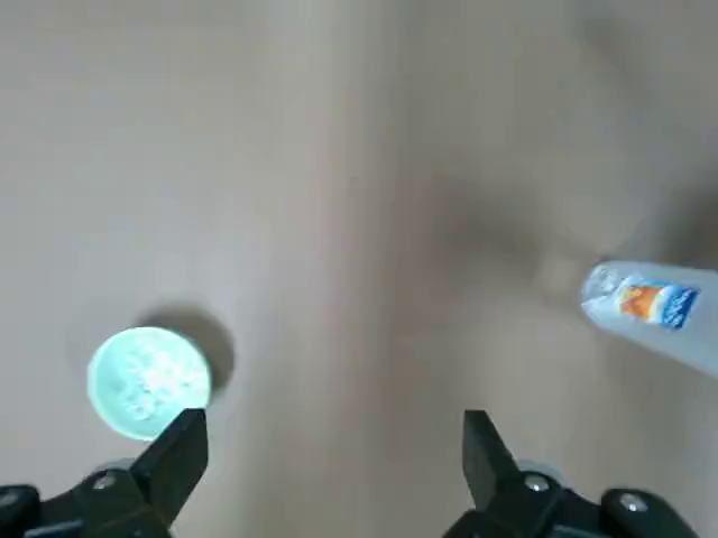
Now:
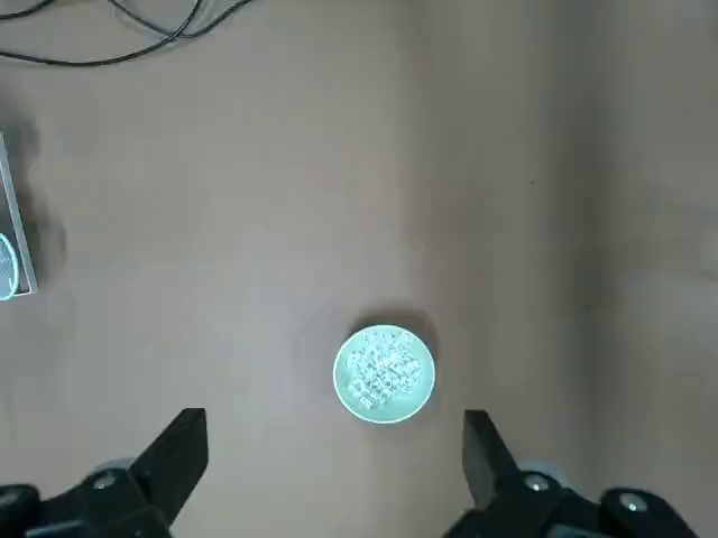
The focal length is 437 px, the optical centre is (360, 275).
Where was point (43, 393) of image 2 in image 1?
out of view
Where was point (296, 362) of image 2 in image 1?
[65, 362]
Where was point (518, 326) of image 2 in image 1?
[325, 341]
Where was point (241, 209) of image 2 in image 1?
[3, 176]
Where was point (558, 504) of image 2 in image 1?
on the gripper
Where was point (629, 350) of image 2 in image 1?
[449, 377]
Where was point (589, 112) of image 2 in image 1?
[421, 104]
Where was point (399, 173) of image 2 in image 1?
[196, 152]
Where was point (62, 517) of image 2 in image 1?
on the gripper
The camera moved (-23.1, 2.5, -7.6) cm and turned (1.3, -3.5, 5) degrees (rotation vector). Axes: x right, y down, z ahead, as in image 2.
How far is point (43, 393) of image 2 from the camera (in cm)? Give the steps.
Same point in image 1: out of view, so can't triangulate
Depth ≈ 64.1 cm
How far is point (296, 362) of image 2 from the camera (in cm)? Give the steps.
Same point in image 1: (65, 362)
Lens distortion: small
With the camera's turn undone = (65, 362) rotated by (-1.3, 3.5, -5) degrees = (110, 392)
Shift in x = 110 − 296 = -186 px
Pixels from centre = 110 − 360 = -250 px
Depth = (focal length × move right − pixels from centre × move ahead) ÷ shift = (437 × (-23.1) − (-250) × (-7.6)) ÷ (-186) = (-10094.7 − 1900) ÷ (-186) = -11994.7 ÷ (-186) = 64.5 cm
